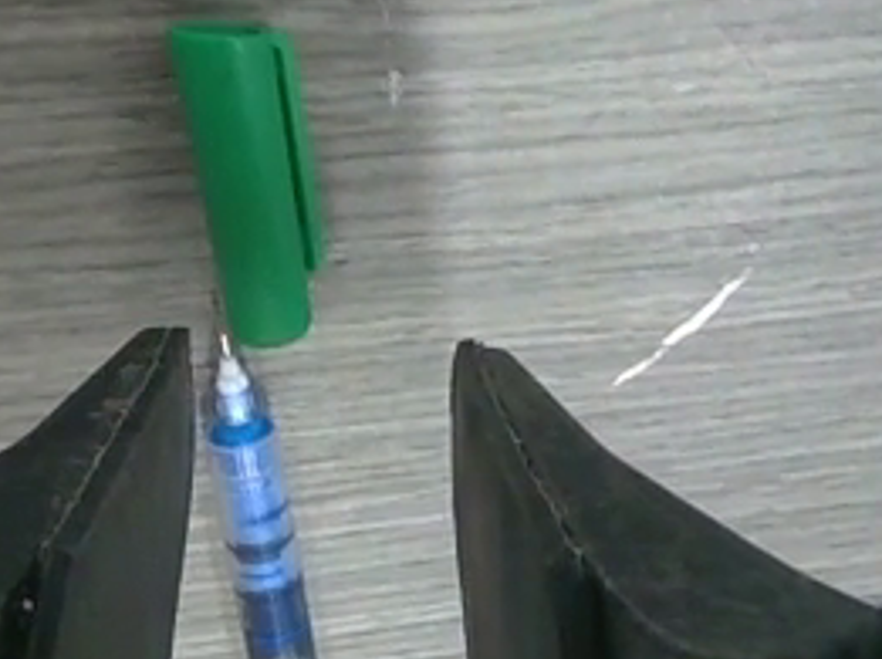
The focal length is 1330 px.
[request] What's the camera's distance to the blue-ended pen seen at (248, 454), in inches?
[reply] It's about 6.8 in away.
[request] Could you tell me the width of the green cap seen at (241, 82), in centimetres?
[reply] Around 1.4 cm across.
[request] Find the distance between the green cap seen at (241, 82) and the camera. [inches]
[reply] Roughly 6.0 in from the viewpoint.
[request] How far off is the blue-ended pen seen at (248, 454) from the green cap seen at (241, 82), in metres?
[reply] They're about 0.050 m apart.
